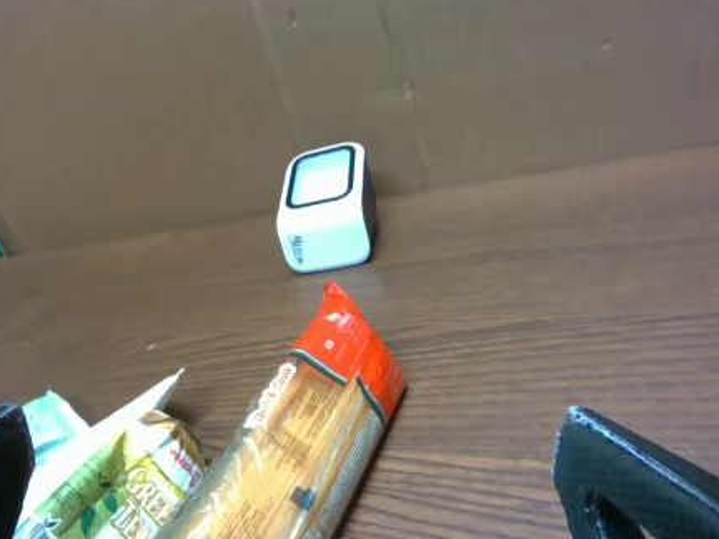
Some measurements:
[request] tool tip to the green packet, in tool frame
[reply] 100 mm to the left, 195 mm down, 148 mm forward
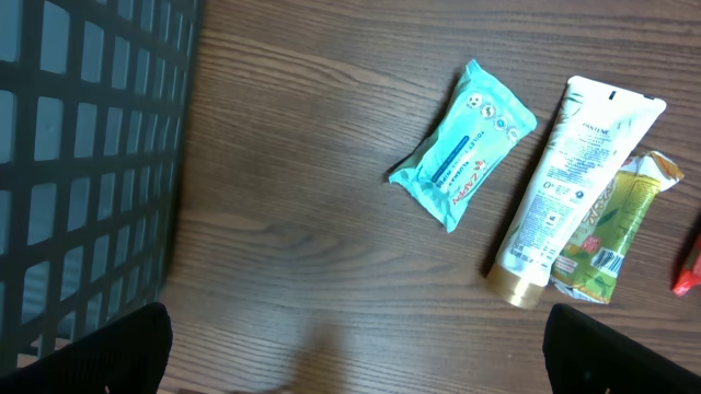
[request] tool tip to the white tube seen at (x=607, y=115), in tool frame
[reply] 223 mm to the right, 2 mm up, 239 mm forward
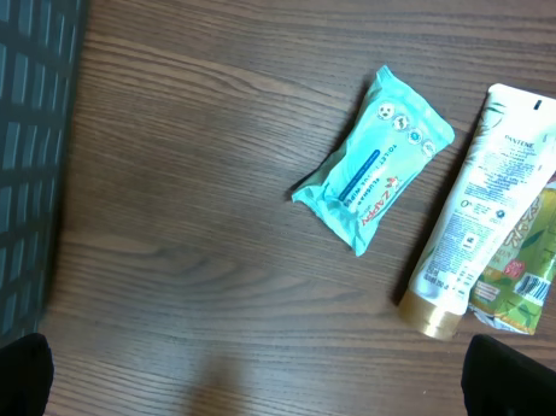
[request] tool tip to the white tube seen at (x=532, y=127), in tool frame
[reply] 224 mm to the right, 2 mm up, 239 mm forward
